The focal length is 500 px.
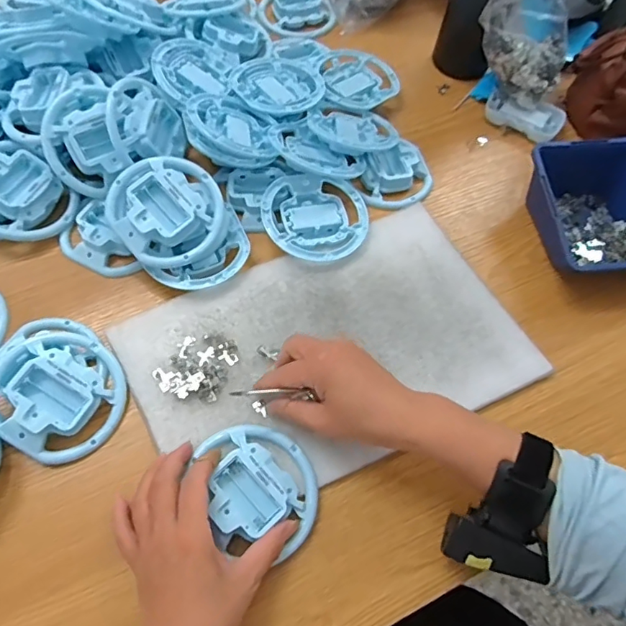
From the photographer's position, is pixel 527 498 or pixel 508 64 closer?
pixel 527 498

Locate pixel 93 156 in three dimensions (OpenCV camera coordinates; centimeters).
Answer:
(-20.8, -14.8, 46.7)

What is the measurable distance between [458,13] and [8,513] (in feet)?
2.243

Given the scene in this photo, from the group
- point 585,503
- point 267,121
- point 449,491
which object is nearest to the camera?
point 585,503

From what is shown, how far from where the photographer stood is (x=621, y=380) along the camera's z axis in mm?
462

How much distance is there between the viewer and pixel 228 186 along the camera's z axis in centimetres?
51.3

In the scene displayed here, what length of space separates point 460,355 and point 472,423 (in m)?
0.115

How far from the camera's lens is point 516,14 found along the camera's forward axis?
58.1cm

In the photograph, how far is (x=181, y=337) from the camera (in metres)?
0.440

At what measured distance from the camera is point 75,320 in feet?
1.470

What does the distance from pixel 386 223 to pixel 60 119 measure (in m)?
0.329

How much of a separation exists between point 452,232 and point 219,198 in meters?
0.242

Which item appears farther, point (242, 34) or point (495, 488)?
point (242, 34)

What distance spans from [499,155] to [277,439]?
414 millimetres

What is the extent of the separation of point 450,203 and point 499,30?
0.666 feet

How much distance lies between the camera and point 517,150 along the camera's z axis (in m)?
0.592

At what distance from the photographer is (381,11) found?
67.3 centimetres

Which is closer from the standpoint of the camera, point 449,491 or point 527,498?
point 527,498

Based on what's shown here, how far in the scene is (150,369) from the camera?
42.0 centimetres

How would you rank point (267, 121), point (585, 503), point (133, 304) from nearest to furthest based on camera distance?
point (585, 503) → point (133, 304) → point (267, 121)

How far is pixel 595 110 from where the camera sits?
57.8 centimetres

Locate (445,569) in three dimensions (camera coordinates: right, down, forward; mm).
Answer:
(98, 191, 370)

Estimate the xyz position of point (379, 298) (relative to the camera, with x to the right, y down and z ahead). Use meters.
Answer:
(0.062, -0.013, 0.474)
